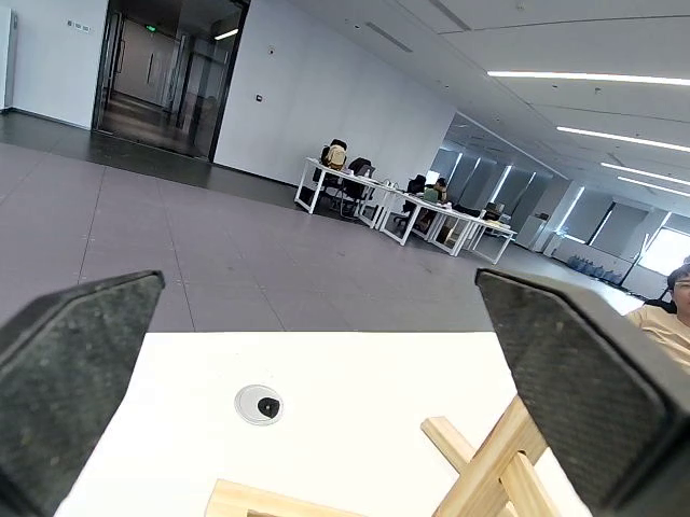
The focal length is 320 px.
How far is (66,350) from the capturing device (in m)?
0.06

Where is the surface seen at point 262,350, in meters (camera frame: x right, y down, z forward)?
(-0.118, 0.115, 0.482)

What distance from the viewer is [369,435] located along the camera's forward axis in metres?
0.41

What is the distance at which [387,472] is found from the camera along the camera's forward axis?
1.210 feet

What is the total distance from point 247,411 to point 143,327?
12.85 inches

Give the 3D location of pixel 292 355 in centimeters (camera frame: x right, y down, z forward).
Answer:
(-7.6, 12.7, 49.8)

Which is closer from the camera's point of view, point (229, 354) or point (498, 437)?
point (498, 437)

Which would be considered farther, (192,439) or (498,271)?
(192,439)

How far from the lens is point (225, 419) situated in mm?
356

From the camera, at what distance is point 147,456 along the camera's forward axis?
0.964 feet

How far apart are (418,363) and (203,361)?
384 mm

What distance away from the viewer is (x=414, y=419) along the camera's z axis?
0.47m

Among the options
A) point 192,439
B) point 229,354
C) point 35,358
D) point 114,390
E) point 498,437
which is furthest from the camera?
point 229,354

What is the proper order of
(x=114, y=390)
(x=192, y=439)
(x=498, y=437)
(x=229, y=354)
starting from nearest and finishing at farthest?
1. (x=114, y=390)
2. (x=498, y=437)
3. (x=192, y=439)
4. (x=229, y=354)

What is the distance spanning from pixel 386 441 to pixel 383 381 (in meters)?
0.12

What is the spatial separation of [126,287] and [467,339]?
84.0 centimetres

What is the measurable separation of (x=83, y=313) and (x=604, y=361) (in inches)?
3.80

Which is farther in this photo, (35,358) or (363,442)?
(363,442)

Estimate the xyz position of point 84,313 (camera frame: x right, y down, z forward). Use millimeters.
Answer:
(-52, 8, 66)

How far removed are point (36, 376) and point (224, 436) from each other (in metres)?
0.33

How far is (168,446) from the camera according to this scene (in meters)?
0.31

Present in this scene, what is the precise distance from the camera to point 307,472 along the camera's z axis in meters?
0.33

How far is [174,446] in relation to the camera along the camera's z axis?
310 millimetres
